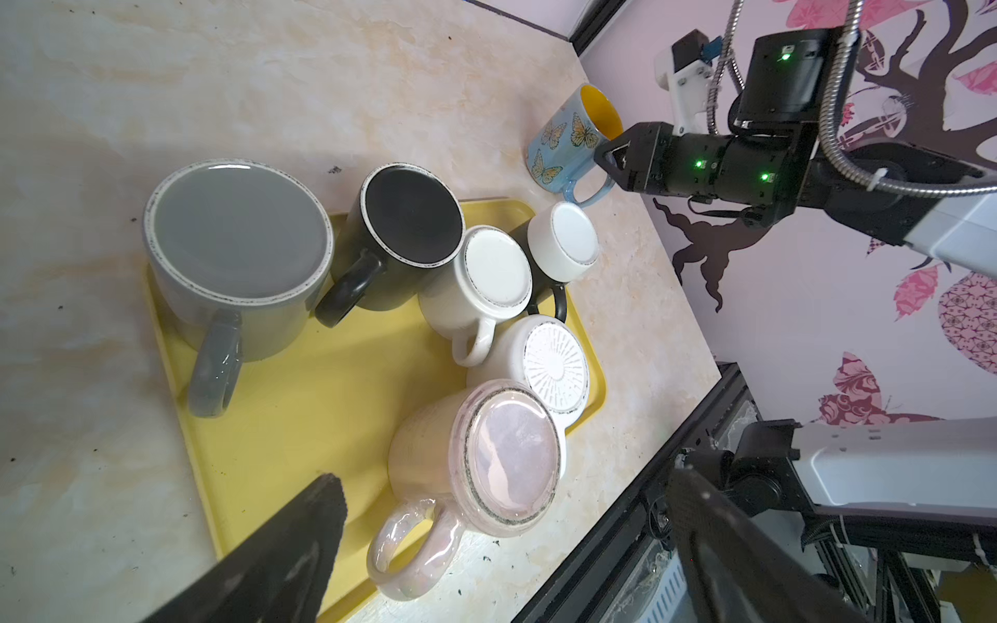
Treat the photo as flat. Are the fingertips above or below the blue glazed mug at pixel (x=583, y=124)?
below

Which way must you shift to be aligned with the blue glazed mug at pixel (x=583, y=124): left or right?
right

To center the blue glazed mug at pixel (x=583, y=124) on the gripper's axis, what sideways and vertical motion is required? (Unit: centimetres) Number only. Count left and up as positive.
(-10, 7)

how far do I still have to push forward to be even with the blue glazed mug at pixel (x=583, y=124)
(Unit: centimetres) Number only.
41

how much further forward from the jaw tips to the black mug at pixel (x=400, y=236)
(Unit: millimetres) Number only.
170

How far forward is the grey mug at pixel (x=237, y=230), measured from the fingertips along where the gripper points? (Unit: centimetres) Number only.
11

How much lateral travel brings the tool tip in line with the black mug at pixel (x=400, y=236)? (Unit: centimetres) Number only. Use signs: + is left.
7

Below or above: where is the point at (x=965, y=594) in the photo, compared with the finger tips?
below

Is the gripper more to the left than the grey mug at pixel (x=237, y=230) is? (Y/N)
N

